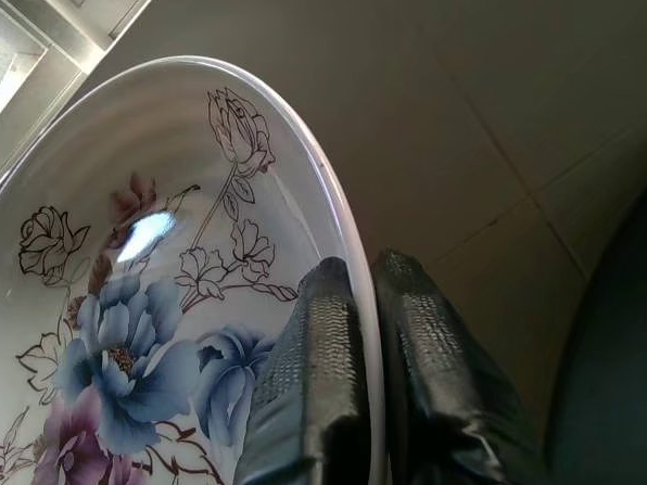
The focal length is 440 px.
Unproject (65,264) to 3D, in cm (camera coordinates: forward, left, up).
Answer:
(17.3, 10.2, -0.9)

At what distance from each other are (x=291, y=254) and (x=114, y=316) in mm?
79

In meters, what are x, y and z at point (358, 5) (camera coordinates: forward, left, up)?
(0.237, -0.019, 0.129)

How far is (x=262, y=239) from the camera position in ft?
0.427

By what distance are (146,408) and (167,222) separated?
0.206 feet

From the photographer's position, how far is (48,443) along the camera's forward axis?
15.1 cm

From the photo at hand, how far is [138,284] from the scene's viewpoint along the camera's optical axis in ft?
0.512

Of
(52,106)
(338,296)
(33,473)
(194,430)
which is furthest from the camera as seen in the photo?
(52,106)

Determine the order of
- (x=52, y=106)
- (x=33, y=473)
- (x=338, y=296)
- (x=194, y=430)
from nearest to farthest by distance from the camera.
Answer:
(x=338, y=296) → (x=194, y=430) → (x=33, y=473) → (x=52, y=106)

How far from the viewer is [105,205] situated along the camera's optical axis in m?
0.169

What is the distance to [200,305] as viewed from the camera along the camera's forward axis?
0.453 ft

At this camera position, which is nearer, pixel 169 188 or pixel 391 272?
pixel 391 272

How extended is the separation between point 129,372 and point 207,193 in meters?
0.064

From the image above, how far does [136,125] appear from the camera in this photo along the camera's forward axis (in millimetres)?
152

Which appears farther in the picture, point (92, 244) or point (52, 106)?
point (52, 106)

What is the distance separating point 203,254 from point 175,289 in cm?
1.5

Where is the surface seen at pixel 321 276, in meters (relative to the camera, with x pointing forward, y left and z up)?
(0.081, 0.000, -0.006)

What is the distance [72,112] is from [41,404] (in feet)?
0.344

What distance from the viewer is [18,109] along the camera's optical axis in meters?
0.331

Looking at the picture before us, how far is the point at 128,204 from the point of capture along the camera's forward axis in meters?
0.167

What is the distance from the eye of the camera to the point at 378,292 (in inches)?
3.07

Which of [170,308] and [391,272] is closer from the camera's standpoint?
[391,272]
